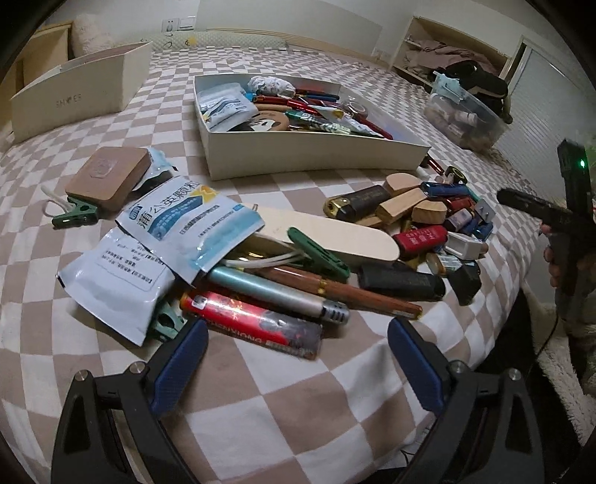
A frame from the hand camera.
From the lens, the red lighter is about 11.0 centimetres away.
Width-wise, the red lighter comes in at 1.9 centimetres.
